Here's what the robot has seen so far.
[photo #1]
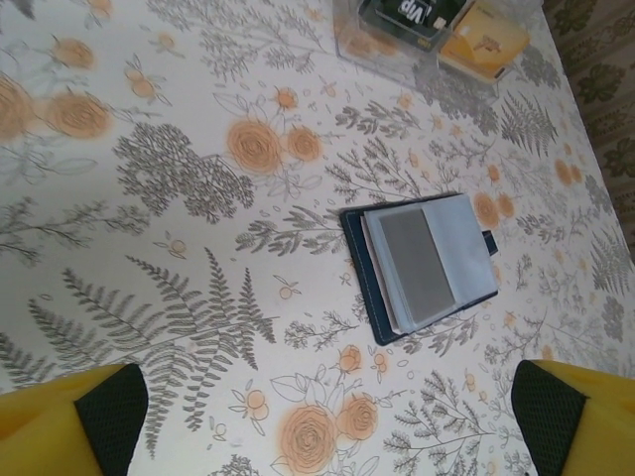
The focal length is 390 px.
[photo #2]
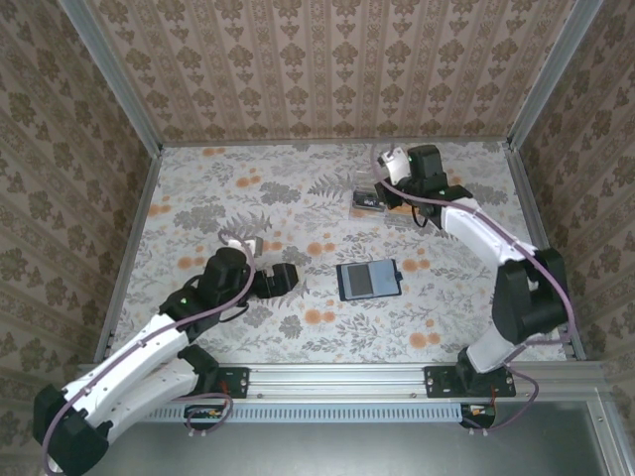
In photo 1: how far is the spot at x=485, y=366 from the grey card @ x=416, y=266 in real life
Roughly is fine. 119 mm
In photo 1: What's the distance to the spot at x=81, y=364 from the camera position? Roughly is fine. 184 mm
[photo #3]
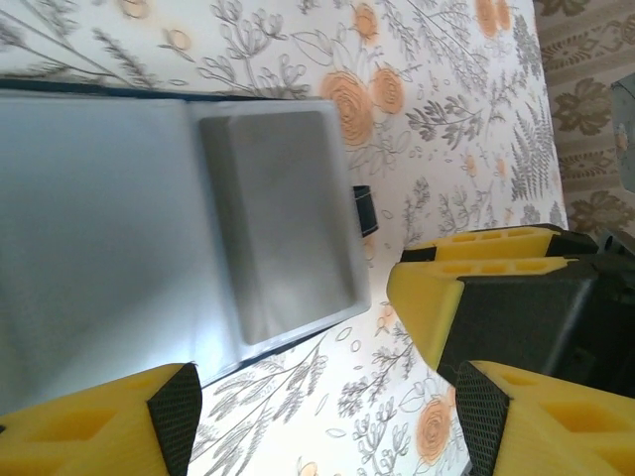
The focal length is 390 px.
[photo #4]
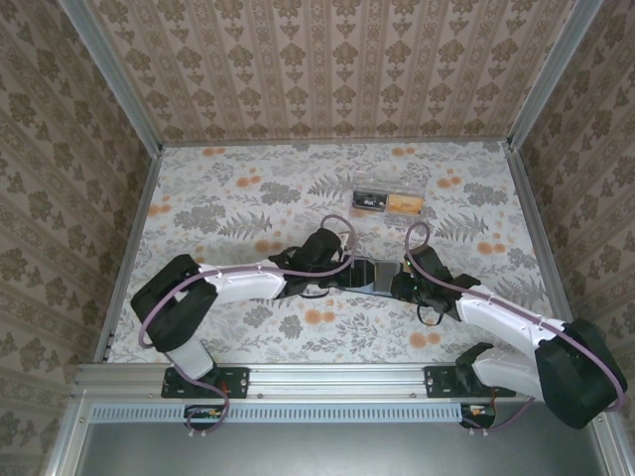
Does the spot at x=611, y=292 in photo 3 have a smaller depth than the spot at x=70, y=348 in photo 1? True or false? true
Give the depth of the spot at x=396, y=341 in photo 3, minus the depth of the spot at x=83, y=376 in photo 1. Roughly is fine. 138 mm
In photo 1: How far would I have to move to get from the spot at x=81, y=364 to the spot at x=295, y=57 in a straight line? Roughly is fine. 265 mm
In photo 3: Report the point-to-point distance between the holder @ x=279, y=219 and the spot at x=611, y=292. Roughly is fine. 111 mm
